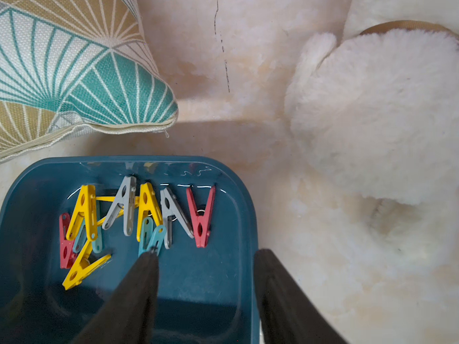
Query: The gripper must shift which way to line up with the fluffy white slipper seen at [390, 118], left or right? Tell me briefly.
Result: Right.
Query: tcp to the fluffy white slipper seen at [390, 118] along the approach axis, how far
Tell me briefly.
Result: Around 2.5 inches forward.
Query: State the up/down offset of the fluffy white slipper seen at [390, 118] from the gripper's pointing line in the tool frame. Tell me briefly.
Result: Looks like 1.6 inches up.
